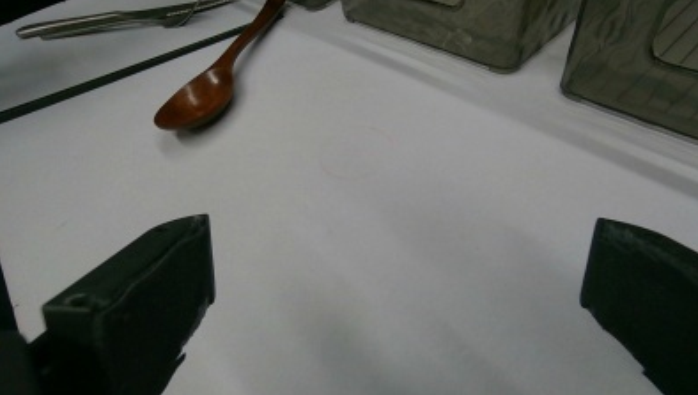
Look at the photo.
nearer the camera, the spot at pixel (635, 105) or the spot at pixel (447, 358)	The spot at pixel (447, 358)
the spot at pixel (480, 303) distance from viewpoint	141 millimetres
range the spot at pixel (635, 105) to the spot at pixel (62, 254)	293 millimetres
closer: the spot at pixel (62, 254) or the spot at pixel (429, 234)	The spot at pixel (429, 234)
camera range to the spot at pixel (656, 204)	150 millimetres
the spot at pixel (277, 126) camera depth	231 millimetres
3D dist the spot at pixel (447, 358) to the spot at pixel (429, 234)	51 millimetres
